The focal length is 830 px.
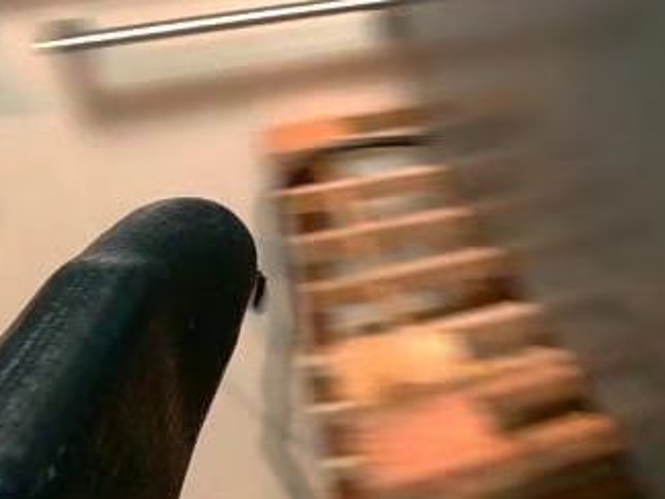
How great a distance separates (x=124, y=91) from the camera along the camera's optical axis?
493 mm

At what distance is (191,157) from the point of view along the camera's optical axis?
0.521 metres

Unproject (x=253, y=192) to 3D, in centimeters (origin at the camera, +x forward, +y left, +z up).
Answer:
(53.6, 4.8, 3.7)

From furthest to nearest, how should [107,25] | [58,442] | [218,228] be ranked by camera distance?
[107,25] > [218,228] > [58,442]

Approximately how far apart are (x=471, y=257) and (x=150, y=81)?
0.212 meters

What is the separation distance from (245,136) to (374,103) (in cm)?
8.2

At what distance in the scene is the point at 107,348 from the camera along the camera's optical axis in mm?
71

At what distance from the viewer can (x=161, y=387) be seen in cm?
8.0

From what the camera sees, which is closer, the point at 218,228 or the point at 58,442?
the point at 58,442

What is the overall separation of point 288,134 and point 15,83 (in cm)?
15.2

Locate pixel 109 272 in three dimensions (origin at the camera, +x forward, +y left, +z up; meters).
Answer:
(0.077, 0.019, -0.002)

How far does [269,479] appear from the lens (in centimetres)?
70.8

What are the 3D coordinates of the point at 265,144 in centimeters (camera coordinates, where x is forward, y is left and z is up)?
(50.6, 3.9, 6.3)

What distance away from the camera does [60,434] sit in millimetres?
65

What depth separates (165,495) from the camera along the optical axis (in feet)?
0.277

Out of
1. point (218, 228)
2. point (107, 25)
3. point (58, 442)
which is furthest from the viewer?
point (107, 25)

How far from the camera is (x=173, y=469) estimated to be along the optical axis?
8.6cm

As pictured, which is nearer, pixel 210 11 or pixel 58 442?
pixel 58 442

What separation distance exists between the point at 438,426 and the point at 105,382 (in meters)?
0.247

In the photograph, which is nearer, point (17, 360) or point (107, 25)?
point (17, 360)

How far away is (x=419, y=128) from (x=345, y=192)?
0.066m

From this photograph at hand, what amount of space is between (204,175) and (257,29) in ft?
0.326

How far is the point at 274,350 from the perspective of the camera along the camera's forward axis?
61.9cm
